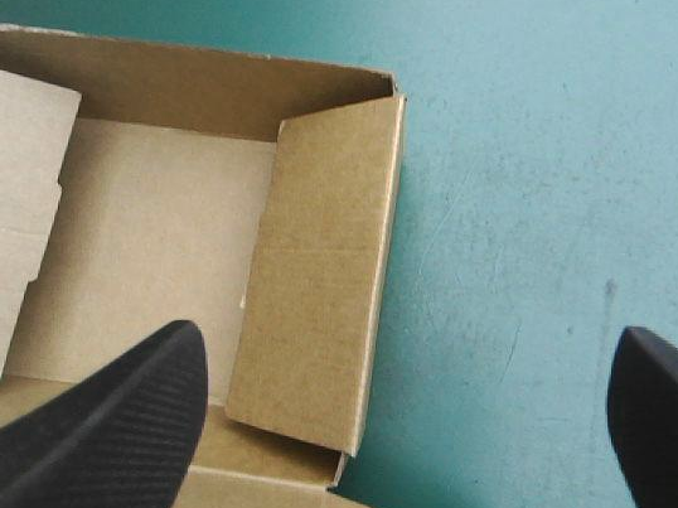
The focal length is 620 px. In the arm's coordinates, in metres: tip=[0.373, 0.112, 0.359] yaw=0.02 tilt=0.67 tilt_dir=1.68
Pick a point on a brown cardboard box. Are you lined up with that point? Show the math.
Brown cardboard box: at (228, 179)
Spot straight below the gripper: (430, 392)
Error right in the image ~ -0.139 m
Error up in the image ~ 0.138 m
Image right, in the arm's axes = (cos(yaw), sin(yaw)) = (cos(0.02), sin(0.02)) = (1.000, 0.020)
Image up, in the arm's axes = (-sin(yaw), cos(yaw)) = (-0.020, 1.000)
Move = error right * image right + error up * image up = -0.139 * (1.000, 0.020) + 0.138 * (-0.020, 1.000) = (-0.142, 0.135) m
Target = tip + move = (0.373, 0.112) + (-0.142, 0.135) = (0.231, 0.247) m
Length of the move = sqrt((-0.142)**2 + 0.135**2) = 0.196 m
Lined up (within 0.02 m)? 0.196 >= 0.02, so no
